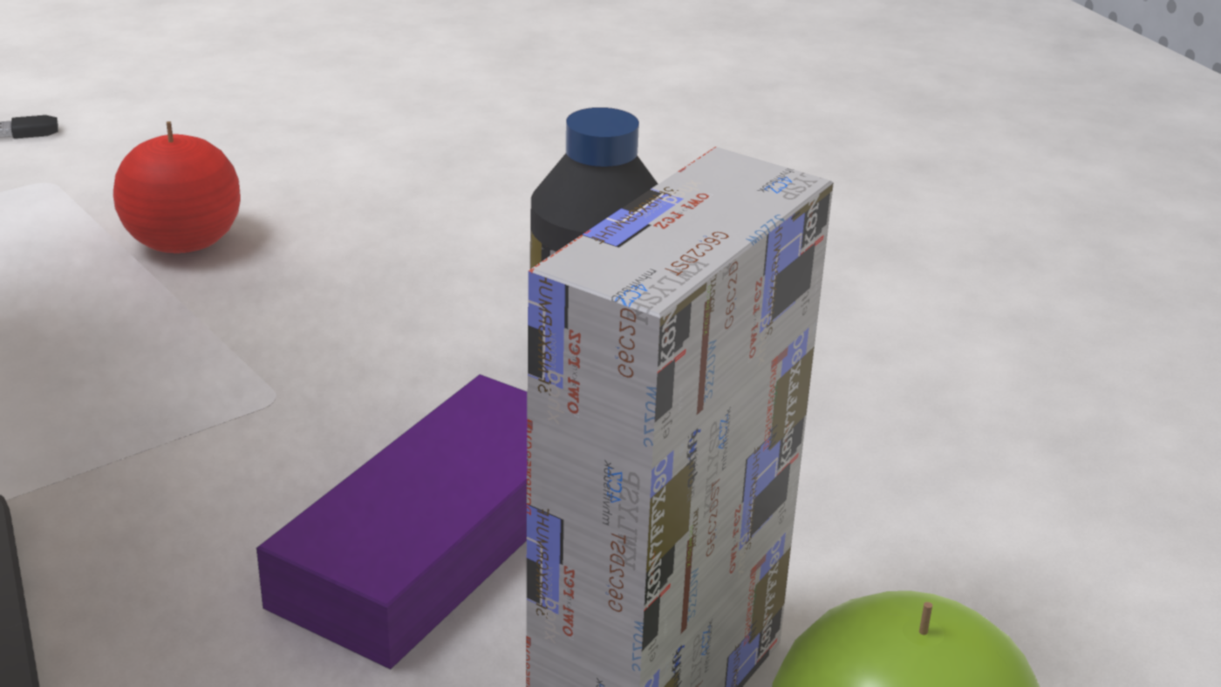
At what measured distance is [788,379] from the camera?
19.12 inches

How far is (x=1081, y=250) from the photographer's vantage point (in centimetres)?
82.1

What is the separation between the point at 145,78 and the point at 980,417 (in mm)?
564

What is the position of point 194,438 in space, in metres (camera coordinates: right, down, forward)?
(-0.171, 0.039, 0.655)

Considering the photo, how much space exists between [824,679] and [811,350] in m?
0.103

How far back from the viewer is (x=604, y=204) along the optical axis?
645 millimetres

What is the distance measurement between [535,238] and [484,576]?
154 mm

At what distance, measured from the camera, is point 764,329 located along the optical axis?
0.457 meters

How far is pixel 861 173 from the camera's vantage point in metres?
0.892

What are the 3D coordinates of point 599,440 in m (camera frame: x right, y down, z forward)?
(-0.003, 0.026, 0.427)

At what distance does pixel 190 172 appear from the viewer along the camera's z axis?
29.75 inches

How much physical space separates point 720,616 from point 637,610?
0.198 feet

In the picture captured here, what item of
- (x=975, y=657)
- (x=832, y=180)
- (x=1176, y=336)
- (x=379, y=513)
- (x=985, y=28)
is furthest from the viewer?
(x=985, y=28)

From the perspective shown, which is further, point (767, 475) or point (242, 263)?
point (242, 263)

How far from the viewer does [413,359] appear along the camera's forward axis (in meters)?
0.712

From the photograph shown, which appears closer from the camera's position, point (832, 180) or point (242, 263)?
point (242, 263)

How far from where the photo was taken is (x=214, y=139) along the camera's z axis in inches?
35.54
